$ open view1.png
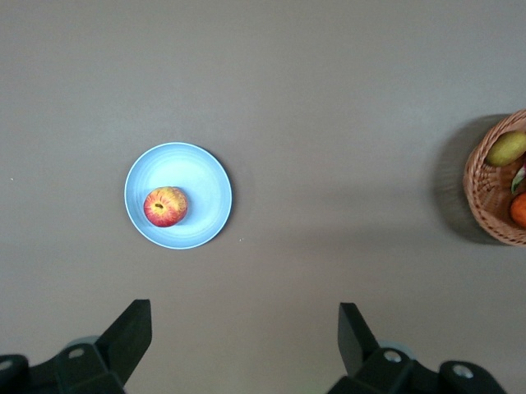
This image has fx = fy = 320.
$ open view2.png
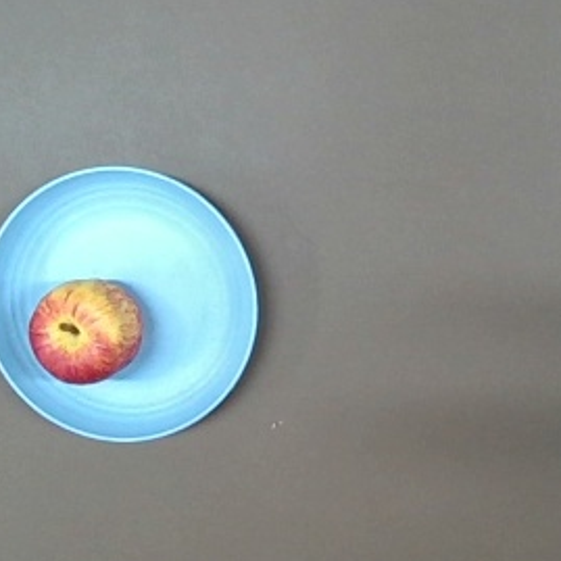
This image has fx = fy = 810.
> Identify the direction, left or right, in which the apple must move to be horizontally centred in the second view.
Right.
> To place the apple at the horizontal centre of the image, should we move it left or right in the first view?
Right.
